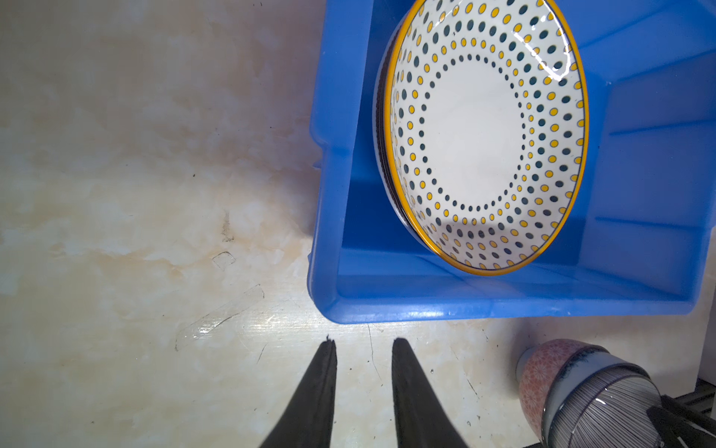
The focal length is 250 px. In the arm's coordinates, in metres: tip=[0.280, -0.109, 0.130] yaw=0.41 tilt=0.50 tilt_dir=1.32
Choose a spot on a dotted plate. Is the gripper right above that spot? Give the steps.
Dotted plate: pixel (486, 108)
Spot straight below the gripper: (340, 325)
Error right in the picture ≈ 0.145 m
Error up in the picture ≈ 0.127 m
Picture right, in the arm's axes = (cos(yaw), sin(yaw)) = (cos(0.41), sin(0.41)) = (0.917, 0.399)
Picture up, in the arm's axes = (-sin(yaw), cos(yaw)) = (-0.399, 0.917)
Move = error right * picture right + error up * picture up = 0.145 * (0.917, 0.399) + 0.127 * (-0.399, 0.917) = (0.082, 0.174) m
New position = tip + move = (0.280, -0.109) + (0.082, 0.174) = (0.362, 0.065) m
Length of the move = sqrt(0.082^2 + 0.174^2) = 0.192 m
Lined up (within 0.02 m)? 0.192 >= 0.02, so no
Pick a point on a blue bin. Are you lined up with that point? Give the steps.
Blue bin: pixel (622, 262)
Spot straight below the gripper: (340, 325)
Error right in the picture ≈ 0.338 m
Error up in the picture ≈ -0.014 m (measured parallel to the ground, though from here the point appears above the landing spot)
Picture right, in the arm's axes = (cos(yaw), sin(yaw)) = (cos(0.41), sin(0.41)) = (0.917, 0.399)
Picture up, in the arm's axes = (-sin(yaw), cos(yaw)) = (-0.399, 0.917)
Move = error right * picture right + error up * picture up = 0.338 * (0.917, 0.399) + (-0.014) * (-0.399, 0.917) = (0.316, 0.122) m
New position = tip + move = (0.280, -0.109) + (0.316, 0.122) = (0.596, 0.013) m
Length of the move = sqrt(0.316^2 + 0.122^2) = 0.339 m
Lined up (within 0.02 m)? 0.339 >= 0.02, so no
